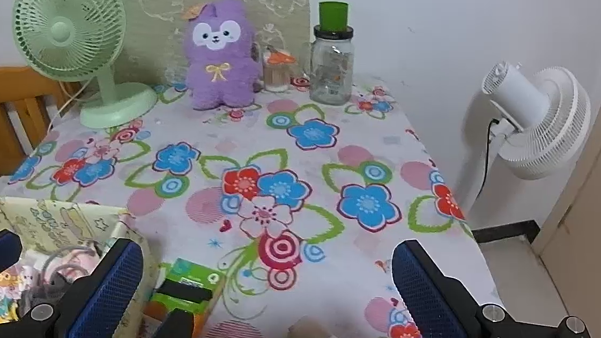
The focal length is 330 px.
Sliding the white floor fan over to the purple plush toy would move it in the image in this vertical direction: up.
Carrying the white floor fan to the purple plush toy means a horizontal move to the left in the frame.
